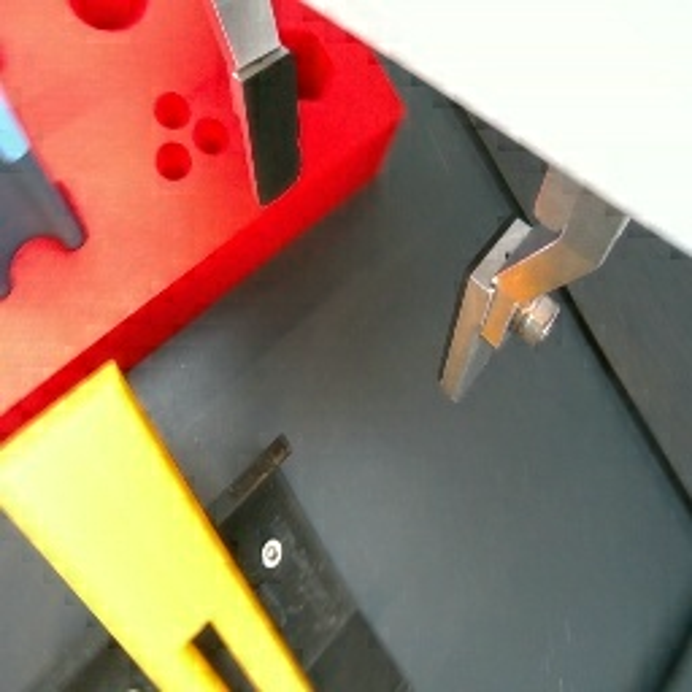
Q: Out of the spot at pixel [60, 666] and the spot at pixel [339, 277], which one is the farther away?
A: The spot at pixel [339, 277].
Q: Quick one: depth of the spot at pixel [531, 374] (millimetres)?
A: Approx. 275 millimeters.
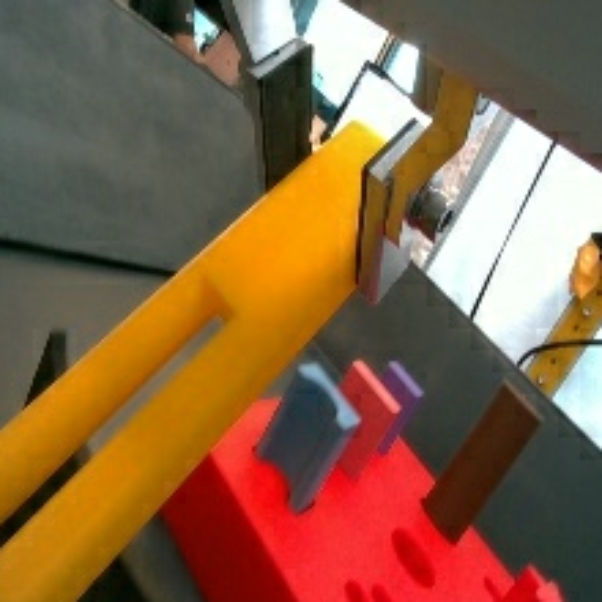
Q: Out of the spot at pixel [75, 400] and the spot at pixel [354, 482], which one is the farther away?
A: The spot at pixel [354, 482].
Q: Quick one: depth of the spot at pixel [113, 565] (millimetres)?
A: Approx. 155 millimeters.
